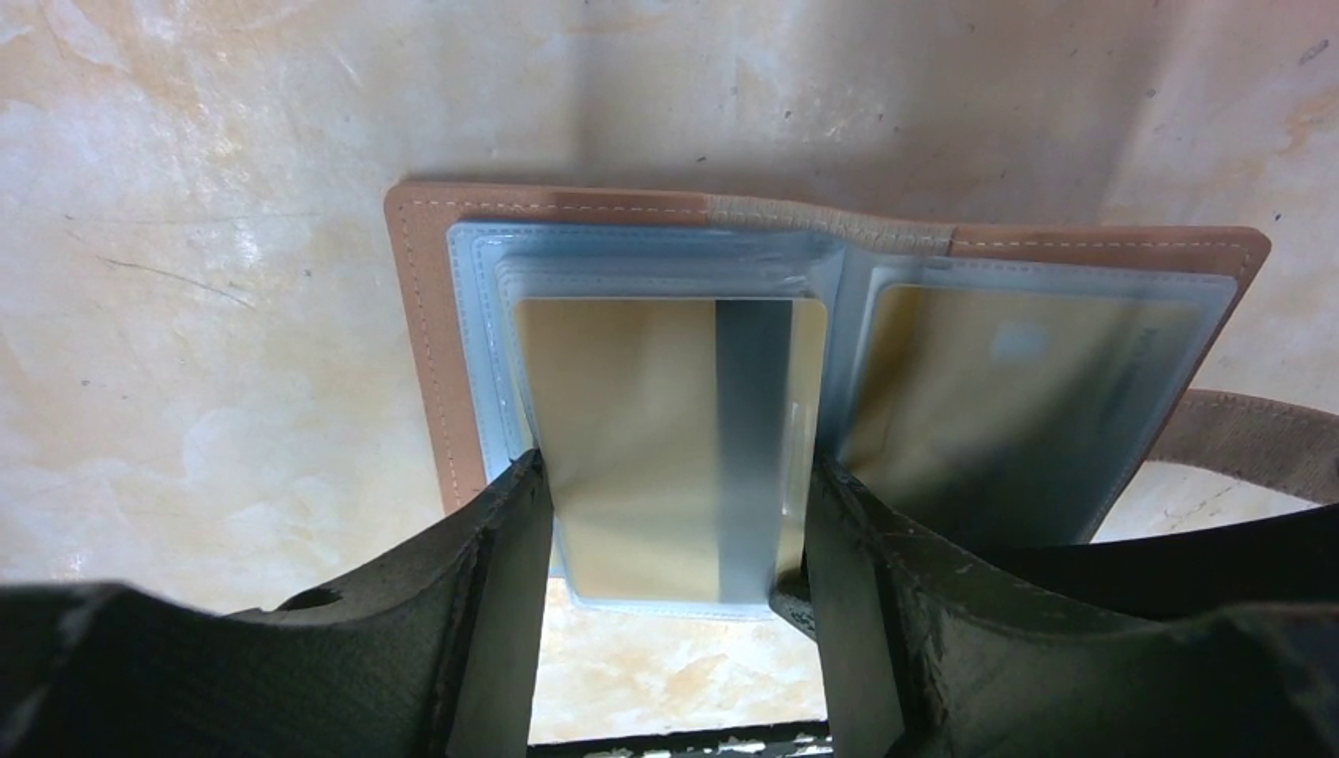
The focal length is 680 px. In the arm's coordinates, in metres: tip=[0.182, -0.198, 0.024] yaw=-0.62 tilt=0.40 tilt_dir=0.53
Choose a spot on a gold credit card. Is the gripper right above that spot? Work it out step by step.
Gold credit card: pixel (1016, 390)
Where the gripper would land: (680, 467)
Error right in the image ≈ 0.063 m
Error up in the image ≈ 0.023 m
Image right, in the arm's axes = (cos(yaw), sin(yaw)) = (cos(-0.62), sin(-0.62)) = (0.814, -0.581)
Image up, in the arm's axes = (-sin(yaw), cos(yaw)) = (0.581, 0.814)
Move = error right × image right + error up × image up = 0.063 × (0.814, -0.581) + 0.023 × (0.581, 0.814) = (0.065, -0.018) m
Goal = tip + move = (0.182, -0.198) + (0.065, -0.018) = (0.247, -0.216) m
Distance to move = √(0.065² + (-0.018)²) = 0.067 m
Lined up (within 0.02 m)? 0.067 ≥ 0.02, so no
